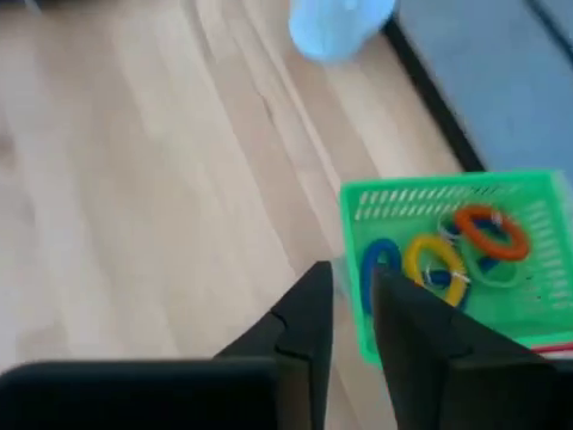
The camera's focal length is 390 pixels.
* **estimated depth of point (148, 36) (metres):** 0.503
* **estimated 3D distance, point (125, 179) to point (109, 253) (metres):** 0.084
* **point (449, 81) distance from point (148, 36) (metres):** 1.137
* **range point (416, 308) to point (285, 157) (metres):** 0.395
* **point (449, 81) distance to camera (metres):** 1.321
